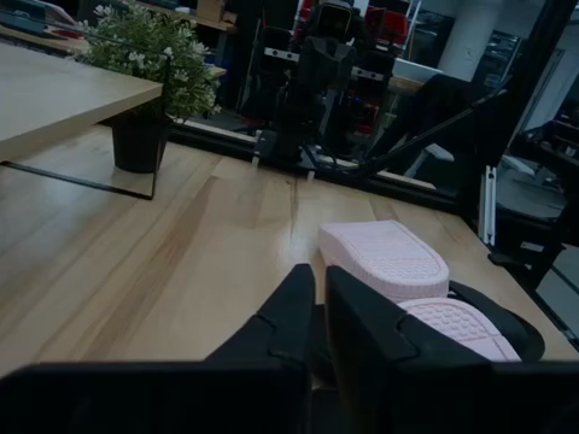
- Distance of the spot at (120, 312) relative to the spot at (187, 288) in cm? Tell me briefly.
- Around 6.8 centimeters, point to point.
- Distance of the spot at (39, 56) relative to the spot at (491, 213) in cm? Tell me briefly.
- Around 73.5 centimeters, point to point.
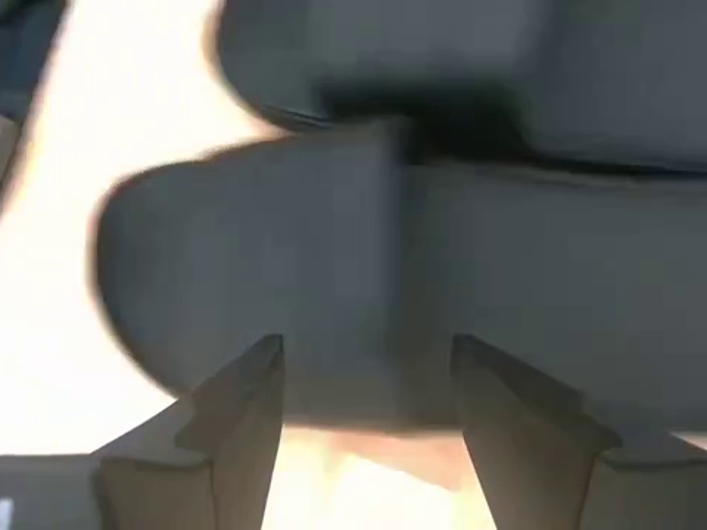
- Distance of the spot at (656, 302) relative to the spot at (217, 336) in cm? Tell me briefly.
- Around 13.2 centimeters, point to point.
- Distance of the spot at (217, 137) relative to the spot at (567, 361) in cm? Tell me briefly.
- Around 16.5 centimeters, point to point.
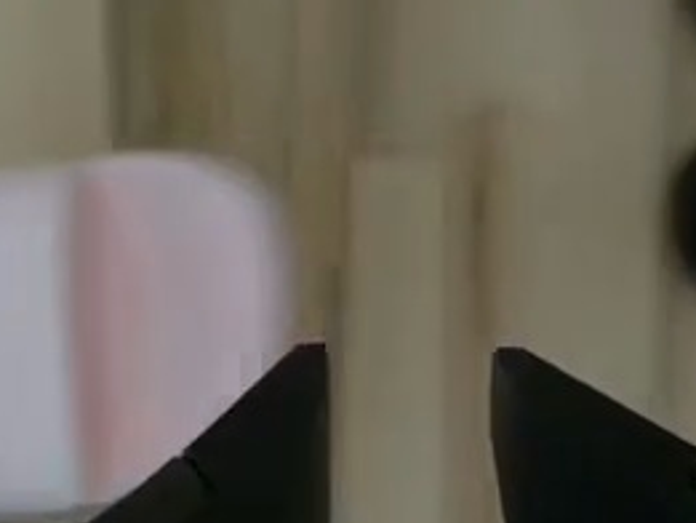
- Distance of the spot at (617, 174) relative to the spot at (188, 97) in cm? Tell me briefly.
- Around 20.0 centimeters, point to point.
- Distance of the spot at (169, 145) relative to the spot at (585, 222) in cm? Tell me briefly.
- Around 19.6 centimeters, point to point.
